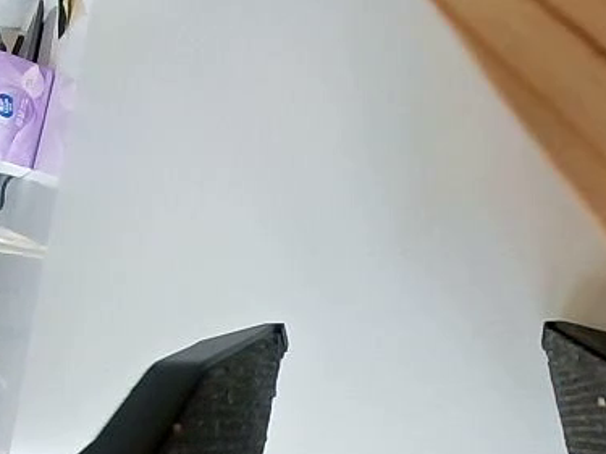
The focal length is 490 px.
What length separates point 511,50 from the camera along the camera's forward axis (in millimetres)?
112

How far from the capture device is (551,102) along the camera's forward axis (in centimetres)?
10.0

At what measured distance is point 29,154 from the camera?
648 mm

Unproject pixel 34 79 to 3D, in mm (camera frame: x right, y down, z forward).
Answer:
(-294, -159, 654)

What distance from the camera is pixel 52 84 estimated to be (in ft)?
2.168

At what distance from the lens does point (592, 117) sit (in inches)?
3.60

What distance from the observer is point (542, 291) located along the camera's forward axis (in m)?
0.091

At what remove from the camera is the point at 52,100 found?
0.641m

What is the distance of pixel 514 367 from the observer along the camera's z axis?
91 mm

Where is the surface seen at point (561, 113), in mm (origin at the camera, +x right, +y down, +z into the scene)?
(53, -24, 97)

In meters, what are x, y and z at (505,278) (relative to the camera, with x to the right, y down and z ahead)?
(0.043, 0.011, 0.099)

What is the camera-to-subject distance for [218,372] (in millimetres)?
74

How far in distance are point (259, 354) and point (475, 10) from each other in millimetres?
98
